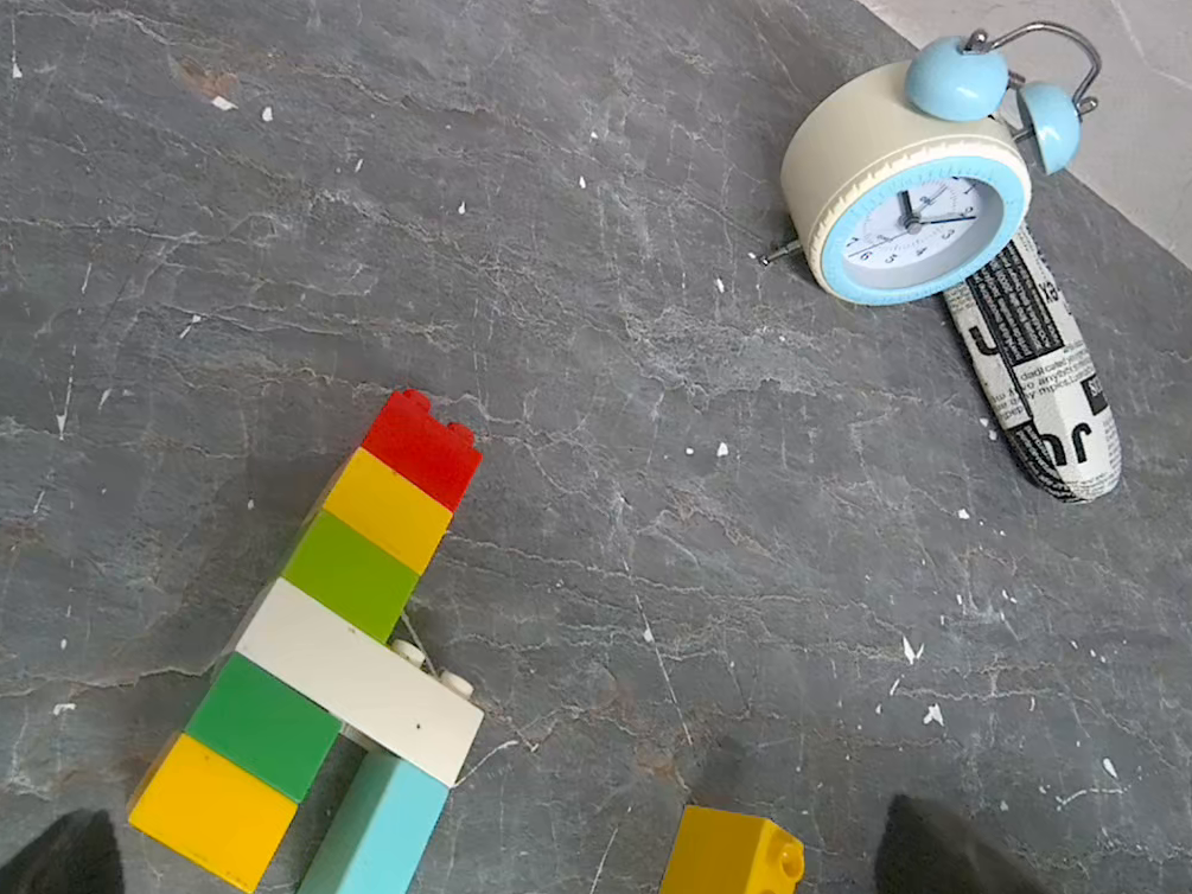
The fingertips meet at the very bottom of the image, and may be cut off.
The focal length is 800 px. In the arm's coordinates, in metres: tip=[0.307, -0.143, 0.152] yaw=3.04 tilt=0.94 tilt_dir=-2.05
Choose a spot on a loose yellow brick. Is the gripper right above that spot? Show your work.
Loose yellow brick: at (733, 883)
Where the gripper would land: (296, 812)
Offset right in the picture ≈ 0.125 m
Offset up in the picture ≈ -0.021 m
Picture right, in the arm's axes = (cos(yaw), sin(yaw)) = (cos(3.04), sin(3.04)) = (-0.995, 0.101)
Picture up, in the arm's axes = (-sin(yaw), cos(yaw)) = (-0.101, -0.995)
Move = offset right × picture right + offset up × picture up = 0.125 × (-0.995, 0.101) + (-0.021) × (-0.101, -0.995) = (-0.122, 0.034) m
New position = tip + move = (0.307, -0.143) + (-0.122, 0.034) = (0.185, -0.109) m
Length of the move = √((-0.122)² + 0.034²) = 0.127 m
Lined up (within 0.02 m)? 0.127 ≥ 0.02, so no
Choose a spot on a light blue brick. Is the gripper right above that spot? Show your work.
Light blue brick: at (375, 854)
Where the gripper would land: (296, 812)
Offset right in the picture ≈ 0.020 m
Offset up in the picture ≈ -0.009 m
Picture right, in the arm's axes = (cos(yaw), sin(yaw)) = (cos(3.04), sin(3.04)) = (-0.995, 0.101)
Picture up, in the arm's axes = (-sin(yaw), cos(yaw)) = (-0.101, -0.995)
Move = offset right × picture right + offset up × picture up = 0.020 × (-0.995, 0.101) + (-0.009) × (-0.101, -0.995) = (-0.019, 0.011) m
New position = tip + move = (0.307, -0.143) + (-0.019, 0.011) = (0.288, -0.132) m
Length of the move = √((-0.019)² + 0.011²) = 0.022 m
Lined up (within 0.02 m)? 0.022 ≥ 0.02, so no
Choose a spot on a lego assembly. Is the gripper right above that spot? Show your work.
Lego assembly: at (339, 633)
Where the gripper would land: (296, 812)
Offset right in the picture ≈ 0.007 m
Offset up in the picture ≈ 0.038 m
Picture right, in the arm's axes = (cos(yaw), sin(yaw)) = (cos(3.04), sin(3.04)) = (-0.995, 0.101)
Picture up, in the arm's axes = (-sin(yaw), cos(yaw)) = (-0.101, -0.995)
Move = offset right × picture right + offset up × picture up = 0.007 × (-0.995, 0.101) + 0.038 × (-0.101, -0.995) = (-0.011, -0.037) m
New position = tip + move = (0.307, -0.143) + (-0.011, -0.037) = (0.296, -0.180) m
Length of the move = √((-0.011)² + (-0.037)²) = 0.039 m
Lined up (within 0.02 m)? 0.039 ≥ 0.02, so no
